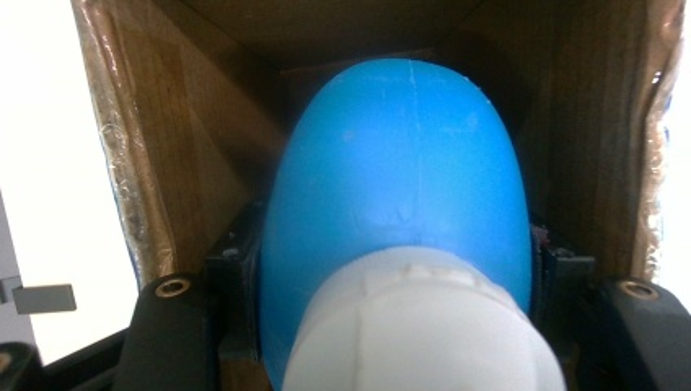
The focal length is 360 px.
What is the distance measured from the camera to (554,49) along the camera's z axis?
0.09 m

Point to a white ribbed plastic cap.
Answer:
[419,326]

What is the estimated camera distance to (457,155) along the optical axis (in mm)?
70

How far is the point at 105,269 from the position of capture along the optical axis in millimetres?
261

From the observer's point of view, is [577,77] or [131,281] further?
[131,281]

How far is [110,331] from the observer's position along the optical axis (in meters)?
0.27

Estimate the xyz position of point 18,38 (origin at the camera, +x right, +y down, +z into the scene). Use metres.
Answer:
(-0.217, -0.104, 0.233)

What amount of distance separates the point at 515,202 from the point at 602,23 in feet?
0.13

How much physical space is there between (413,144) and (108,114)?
0.186 feet

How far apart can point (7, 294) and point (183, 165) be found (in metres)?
0.29

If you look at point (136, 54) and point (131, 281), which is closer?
point (136, 54)

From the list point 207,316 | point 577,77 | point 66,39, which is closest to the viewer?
point 207,316

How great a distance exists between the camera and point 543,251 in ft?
0.24

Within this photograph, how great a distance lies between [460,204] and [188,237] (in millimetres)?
54

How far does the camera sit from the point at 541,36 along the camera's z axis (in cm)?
9.4

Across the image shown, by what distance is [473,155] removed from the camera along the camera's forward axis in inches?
2.79

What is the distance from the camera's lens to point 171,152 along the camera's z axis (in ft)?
0.26

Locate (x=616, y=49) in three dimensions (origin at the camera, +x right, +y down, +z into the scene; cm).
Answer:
(5.3, -2.9, 6.9)
